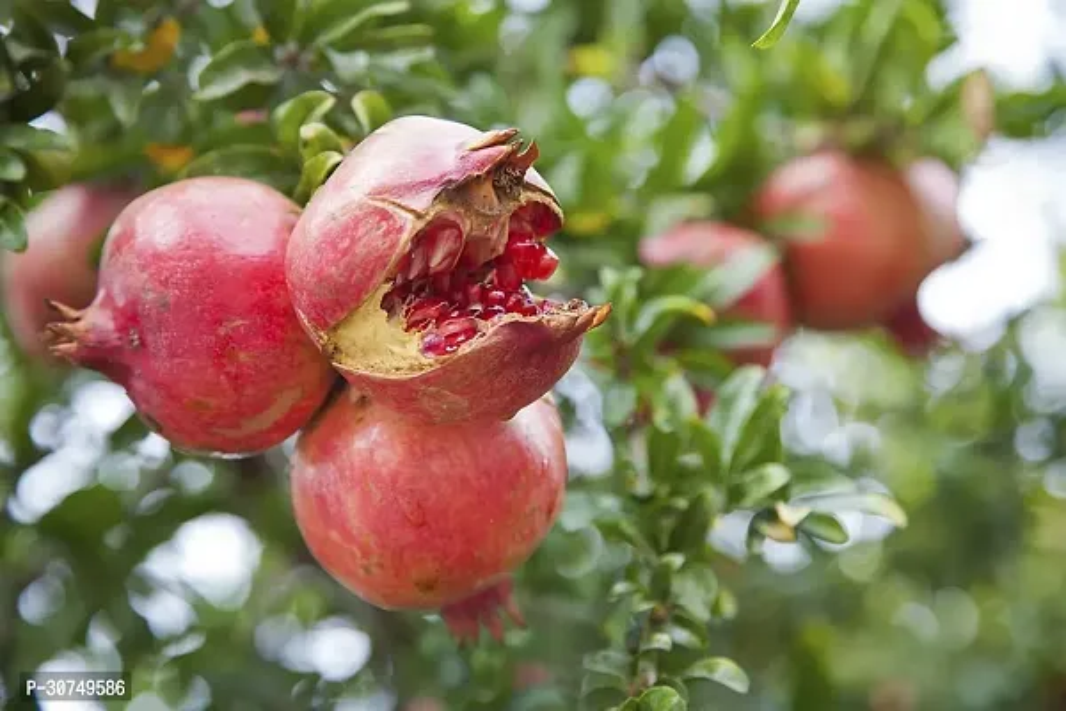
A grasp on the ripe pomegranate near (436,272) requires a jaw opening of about 88 mm.
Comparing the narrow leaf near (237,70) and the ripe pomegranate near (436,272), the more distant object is the narrow leaf.
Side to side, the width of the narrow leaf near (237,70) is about 15 mm.
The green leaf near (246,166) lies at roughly 608 mm from the camera.
